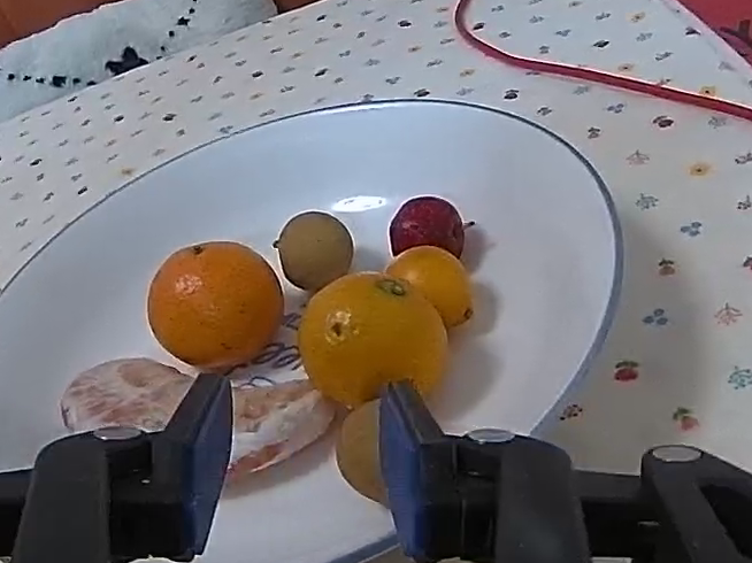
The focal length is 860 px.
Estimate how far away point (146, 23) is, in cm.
90.3
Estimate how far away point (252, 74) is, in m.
0.50
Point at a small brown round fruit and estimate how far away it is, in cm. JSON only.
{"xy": [355, 447], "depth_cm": 20.5}
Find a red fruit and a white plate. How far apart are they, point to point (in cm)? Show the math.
Red fruit: pixel (426, 218), depth ≈ 26.9 cm
White plate: pixel (547, 234), depth ≈ 24.7 cm
Difference in the image plane ≈ 3.4 cm
Depth difference = 26.9 - 24.7 = 2.2 cm
Total distance = √(difference in the image plane² + depth difference²) = √(3.4² + 2.2²) = 4.0 cm
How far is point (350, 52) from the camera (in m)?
0.48
